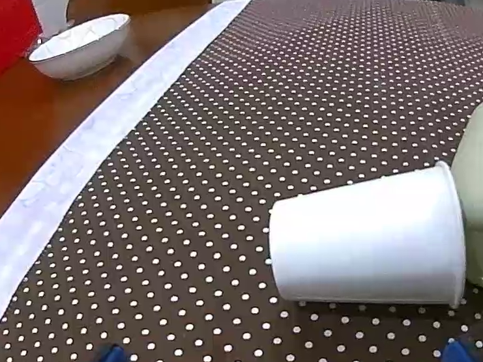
Length of the straight line joining the white bowl located at (83,49) and the white paper cup located at (384,240)?
[A] 11.5 cm
[B] 50.0 cm
[C] 5.5 cm
[D] 24.0 cm

[B] 50.0 cm

How wide is the white paper cup located at (384,240), so I know how far to open the claw?
[A] 2.8 cm
[B] 11.5 cm
[C] 5.6 cm

[C] 5.6 cm

What's the depth of the white bowl in this frame?
[A] 45.8 cm
[B] 13.8 cm
[C] 25.2 cm
[D] 83.4 cm

[A] 45.8 cm

